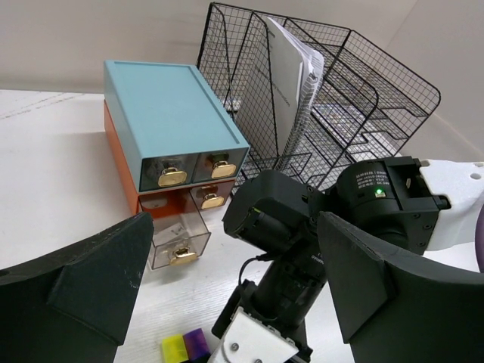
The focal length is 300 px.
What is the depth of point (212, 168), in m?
0.438
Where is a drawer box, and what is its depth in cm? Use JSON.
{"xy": [178, 136], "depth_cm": 41.1}
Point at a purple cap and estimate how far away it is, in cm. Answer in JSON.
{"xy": [195, 343], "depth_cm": 36.3}
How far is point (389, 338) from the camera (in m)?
0.075
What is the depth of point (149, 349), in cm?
35.7
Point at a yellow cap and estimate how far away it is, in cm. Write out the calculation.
Pixel: (174, 348)
Edge pixels: (163, 352), (185, 347)
Size in the image = √((185 − 163)² + (352 − 347)²) = 23 px
Actual size ≈ 2.6 cm
Distance from the camera = focal length × actual size / size in the image = 300 × 2.6 / 23 = 33.9 cm
